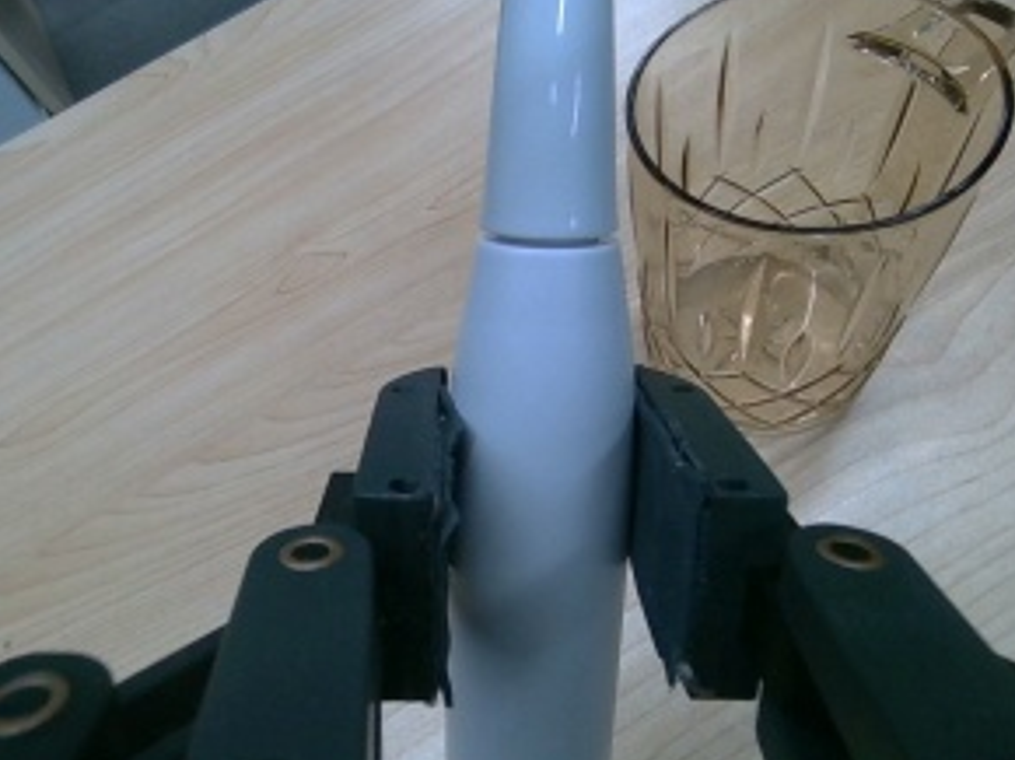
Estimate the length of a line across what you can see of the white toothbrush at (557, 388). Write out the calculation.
Real size: about 2.2 cm
Endpoints: (453, 387), (631, 389)
Size in pixels = sqrt((631 - 453)^2 + (389 - 387)^2) = 178 px
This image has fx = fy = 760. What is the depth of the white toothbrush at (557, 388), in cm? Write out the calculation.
Distance from the camera = focal length * real size / size in pixels = 760 * 2.2 / 178 = 9.4 cm
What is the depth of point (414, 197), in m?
0.31
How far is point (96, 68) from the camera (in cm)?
149.6
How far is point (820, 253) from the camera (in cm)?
15.1
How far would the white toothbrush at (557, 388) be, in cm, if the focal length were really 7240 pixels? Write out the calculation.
Distance from the camera = focal length * real size / size in pixels = 7240 * 2.2 / 178 = 89.5 cm
